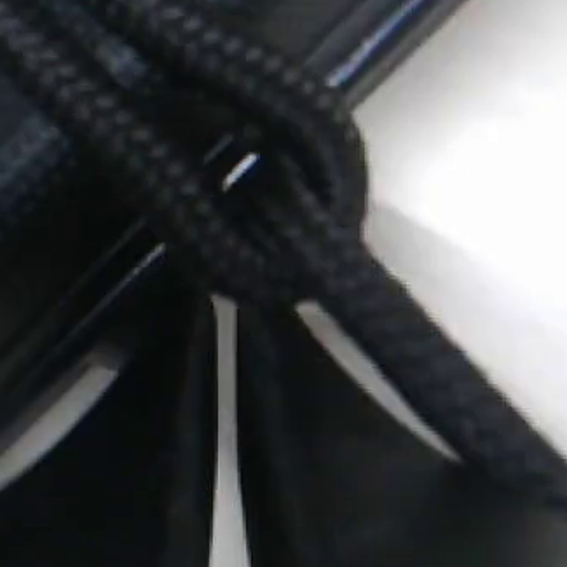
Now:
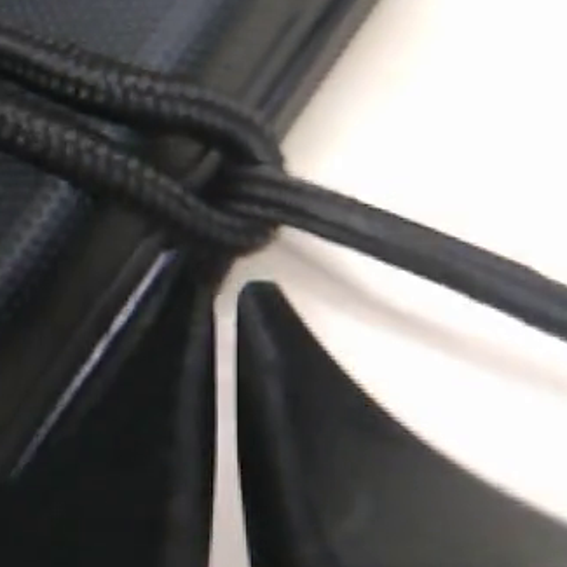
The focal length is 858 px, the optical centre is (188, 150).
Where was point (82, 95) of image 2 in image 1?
moved
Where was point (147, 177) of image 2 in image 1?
moved
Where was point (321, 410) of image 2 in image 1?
on the gripper
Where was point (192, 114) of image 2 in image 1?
moved
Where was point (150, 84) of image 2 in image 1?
moved
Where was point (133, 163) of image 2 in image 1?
moved
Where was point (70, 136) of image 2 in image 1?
moved
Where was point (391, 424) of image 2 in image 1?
on the gripper
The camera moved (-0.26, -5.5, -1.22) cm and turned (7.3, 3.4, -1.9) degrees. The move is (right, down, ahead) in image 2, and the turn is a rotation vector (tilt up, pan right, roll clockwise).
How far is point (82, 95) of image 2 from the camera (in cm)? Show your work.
Match in image 1: it moved, so can't triangulate
Depth by eye ≈ 11.9 cm
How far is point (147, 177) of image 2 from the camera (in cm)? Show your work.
Match in image 1: it moved, so can't triangulate
Depth by eye ≈ 11.9 cm
